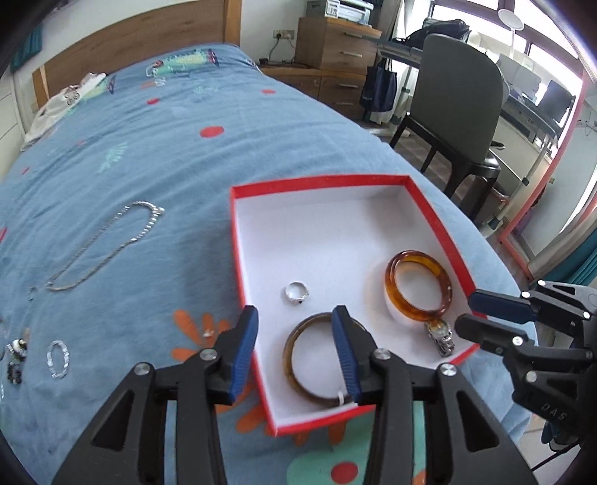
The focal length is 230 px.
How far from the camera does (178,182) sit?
0.261 meters

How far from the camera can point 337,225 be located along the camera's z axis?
9.35 inches

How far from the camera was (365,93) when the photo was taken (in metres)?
1.239

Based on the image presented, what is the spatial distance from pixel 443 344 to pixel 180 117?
591mm

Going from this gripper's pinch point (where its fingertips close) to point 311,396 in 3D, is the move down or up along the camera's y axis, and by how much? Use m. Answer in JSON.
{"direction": "down", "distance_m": 0.073}

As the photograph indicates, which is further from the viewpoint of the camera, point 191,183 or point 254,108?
point 254,108

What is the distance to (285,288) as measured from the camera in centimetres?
19.7

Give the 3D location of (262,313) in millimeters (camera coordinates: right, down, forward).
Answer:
(-27, 51, 182)

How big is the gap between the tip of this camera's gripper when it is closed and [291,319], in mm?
56

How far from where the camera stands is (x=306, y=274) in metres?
0.206

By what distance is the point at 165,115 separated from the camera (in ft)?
1.335

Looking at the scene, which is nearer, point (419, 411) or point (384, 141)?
point (419, 411)

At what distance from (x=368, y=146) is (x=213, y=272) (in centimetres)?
33.9

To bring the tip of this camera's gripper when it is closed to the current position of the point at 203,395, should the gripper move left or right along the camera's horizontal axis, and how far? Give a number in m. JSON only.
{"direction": "left", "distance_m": 0.028}

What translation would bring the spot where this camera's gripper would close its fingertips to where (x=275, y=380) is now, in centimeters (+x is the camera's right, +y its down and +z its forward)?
(-1.5, 6.2, 2.2)

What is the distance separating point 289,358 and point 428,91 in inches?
40.50

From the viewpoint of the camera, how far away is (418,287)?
0.675 ft

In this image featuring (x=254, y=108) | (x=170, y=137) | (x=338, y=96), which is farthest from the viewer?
(x=338, y=96)

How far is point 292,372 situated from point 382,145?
1.377 feet

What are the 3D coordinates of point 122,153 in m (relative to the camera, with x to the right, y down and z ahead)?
(-0.321, -0.182, 0.307)

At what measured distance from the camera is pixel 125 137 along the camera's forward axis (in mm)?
346

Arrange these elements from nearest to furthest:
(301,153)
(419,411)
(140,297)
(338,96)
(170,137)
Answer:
(419,411) → (140,297) → (301,153) → (170,137) → (338,96)

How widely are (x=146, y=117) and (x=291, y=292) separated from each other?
1.814ft

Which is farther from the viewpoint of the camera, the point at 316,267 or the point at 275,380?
the point at 316,267

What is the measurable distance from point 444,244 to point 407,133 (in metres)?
1.881

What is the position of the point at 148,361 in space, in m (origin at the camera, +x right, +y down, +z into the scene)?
(-0.118, 0.089, 0.141)

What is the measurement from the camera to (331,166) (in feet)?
0.979
